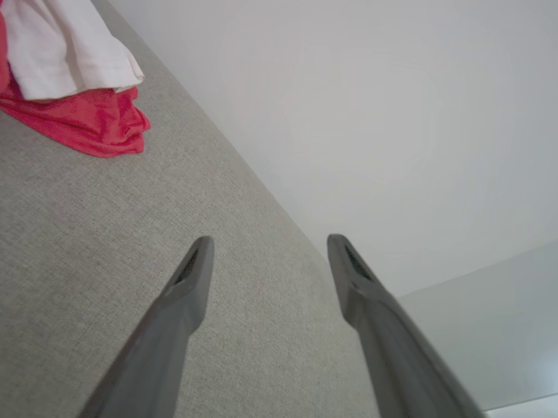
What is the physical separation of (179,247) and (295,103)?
401 millimetres

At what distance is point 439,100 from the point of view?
1.729 ft

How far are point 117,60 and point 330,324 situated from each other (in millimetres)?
370

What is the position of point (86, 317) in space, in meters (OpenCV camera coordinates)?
(-0.109, 0.061, 0.158)

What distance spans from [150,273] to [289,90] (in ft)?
1.426

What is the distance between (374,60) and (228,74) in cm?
25.9

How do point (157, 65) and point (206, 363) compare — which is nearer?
point (206, 363)

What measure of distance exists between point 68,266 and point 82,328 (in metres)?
0.036

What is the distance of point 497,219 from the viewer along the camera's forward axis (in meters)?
0.676

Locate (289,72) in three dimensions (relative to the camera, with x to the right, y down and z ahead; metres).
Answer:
(0.019, -0.245, 0.509)

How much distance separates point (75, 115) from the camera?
196 mm

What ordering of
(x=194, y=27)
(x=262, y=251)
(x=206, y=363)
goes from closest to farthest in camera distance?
(x=206, y=363), (x=262, y=251), (x=194, y=27)

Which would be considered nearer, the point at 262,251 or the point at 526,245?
the point at 262,251

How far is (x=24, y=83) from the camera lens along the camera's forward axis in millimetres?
155

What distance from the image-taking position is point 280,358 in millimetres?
270

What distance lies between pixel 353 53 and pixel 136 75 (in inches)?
15.55

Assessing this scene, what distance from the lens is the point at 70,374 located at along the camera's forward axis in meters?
0.143

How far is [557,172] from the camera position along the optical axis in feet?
1.960

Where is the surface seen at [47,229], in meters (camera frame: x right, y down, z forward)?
(-0.135, 0.012, 0.162)

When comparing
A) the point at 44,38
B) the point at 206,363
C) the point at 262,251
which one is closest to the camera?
the point at 44,38

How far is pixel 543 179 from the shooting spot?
60.9 centimetres

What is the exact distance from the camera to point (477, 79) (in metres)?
0.502

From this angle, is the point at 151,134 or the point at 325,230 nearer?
the point at 151,134
